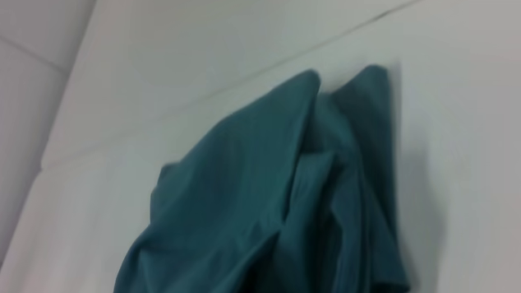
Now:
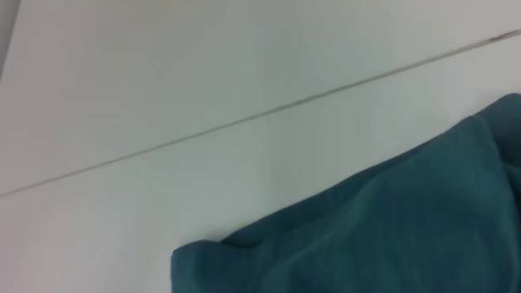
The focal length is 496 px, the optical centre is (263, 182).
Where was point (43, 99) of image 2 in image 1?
[97, 87]
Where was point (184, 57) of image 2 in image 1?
[189, 46]
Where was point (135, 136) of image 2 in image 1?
[150, 109]
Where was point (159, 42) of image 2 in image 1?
[175, 37]
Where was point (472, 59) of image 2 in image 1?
[359, 33]
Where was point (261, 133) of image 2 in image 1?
[228, 99]
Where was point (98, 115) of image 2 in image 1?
[130, 96]
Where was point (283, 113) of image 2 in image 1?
[243, 82]
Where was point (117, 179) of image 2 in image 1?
[135, 141]
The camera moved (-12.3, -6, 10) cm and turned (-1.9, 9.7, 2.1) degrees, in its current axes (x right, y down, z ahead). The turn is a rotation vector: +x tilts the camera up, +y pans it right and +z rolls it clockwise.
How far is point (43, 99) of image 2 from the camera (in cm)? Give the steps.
In image 1: (97, 87)
Lens distortion: small
Corrected for the turn = (97, 87) rotated by (1.9, -9.7, -2.1) degrees = (-9, 70)
Shift in x = -9 - 43 = -52 px
Pixels from centre = -9 - 263 = -272 px
Depth = (focal length * move right - pixels from centre * move ahead) / shift = (496 * (-12.3) - (-272) * 10) / (-52) = (-6100.8 - (-2720)) / (-52) = -3380.8 / (-52) = 65.0 cm
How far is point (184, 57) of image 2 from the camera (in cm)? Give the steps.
In image 1: (189, 46)
Lens distortion: small
Corrected for the turn = (189, 46) rotated by (1.9, -9.7, -2.1) degrees = (93, 27)
Shift in x = 93 - 184 = -91 px
Pixels from centre = 93 - 263 = -170 px
Depth = (focal length * move right - pixels from centre * move ahead) / shift = (496 * (-12.3) - (-170) * 10) / (-91) = (-6100.8 - (-1700)) / (-91) = -4400.8 / (-91) = 48.4 cm
